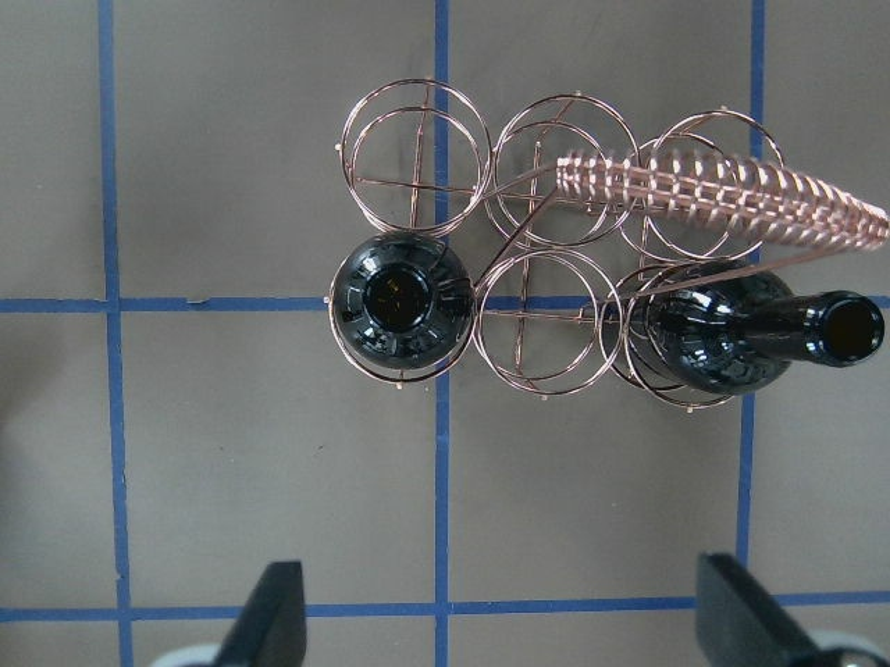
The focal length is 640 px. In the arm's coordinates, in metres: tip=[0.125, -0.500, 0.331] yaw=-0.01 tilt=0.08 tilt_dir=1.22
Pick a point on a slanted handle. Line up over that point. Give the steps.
Slanted handle: pixel (723, 188)
Where the gripper would land: (454, 402)
Gap right in the picture ≈ 0.058 m
Gap up in the picture ≈ 0.094 m
Picture right, in the arm's axes = (cos(yaw), sin(yaw)) = (cos(-0.01), sin(-0.01)) = (1.000, -0.010)
Picture up, in the arm's axes = (-sin(yaw), cos(yaw)) = (0.010, 1.000)
Move = gap right * picture right + gap up * picture up = 0.058 * (1.000, -0.010) + 0.094 * (0.010, 1.000) = (0.059, 0.093) m
Target = tip + move = (0.125, -0.500) + (0.059, 0.093) = (0.184, -0.407) m
Distance to move = sqrt(0.059^2 + 0.093^2) = 0.110 m
Lined up already (within 0.02 m)? 0.110 >= 0.02, so no
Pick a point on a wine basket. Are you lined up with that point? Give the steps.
Wine basket: pixel (523, 318)
Where the gripper would land: (454, 402)
Gap right in the picture ≈ 0.053 m
Gap up in the picture ≈ 0.063 m
Picture right, in the arm's axes = (cos(yaw), sin(yaw)) = (cos(-0.01), sin(-0.01)) = (1.000, -0.010)
Picture up, in the arm's axes = (-sin(yaw), cos(yaw)) = (0.010, 1.000)
Move = gap right * picture right + gap up * picture up = 0.053 * (1.000, -0.010) + 0.063 * (0.010, 1.000) = (0.054, 0.062) m
Target = tip + move = (0.125, -0.500) + (0.054, 0.062) = (0.179, -0.438) m
Distance to move = sqrt(0.054^2 + 0.062^2) = 0.082 m
Lined up (within 0.02 m)? 0.082 >= 0.02, so no
